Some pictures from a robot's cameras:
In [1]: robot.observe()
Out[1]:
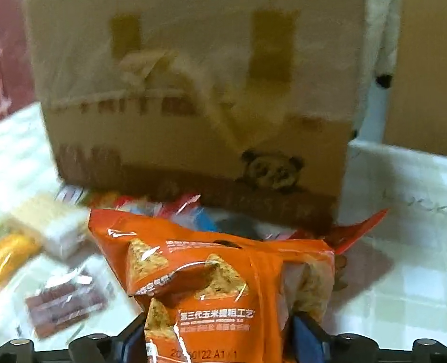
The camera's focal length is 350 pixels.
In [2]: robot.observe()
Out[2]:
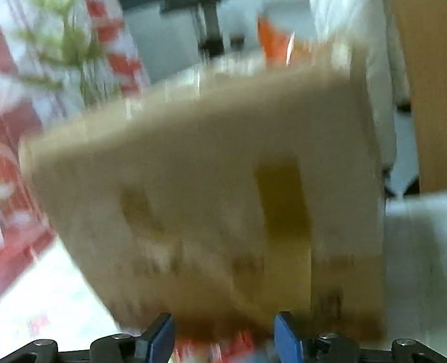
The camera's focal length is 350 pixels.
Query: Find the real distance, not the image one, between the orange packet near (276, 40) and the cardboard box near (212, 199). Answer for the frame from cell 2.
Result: 13 cm.
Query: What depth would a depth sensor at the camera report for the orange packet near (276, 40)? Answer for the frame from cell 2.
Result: 25 cm.
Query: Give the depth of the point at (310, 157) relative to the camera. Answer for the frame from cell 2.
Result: 19 cm.
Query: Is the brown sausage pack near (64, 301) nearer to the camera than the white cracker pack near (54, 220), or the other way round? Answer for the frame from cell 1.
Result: The brown sausage pack.
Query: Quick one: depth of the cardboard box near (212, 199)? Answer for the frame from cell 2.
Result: 22 cm.
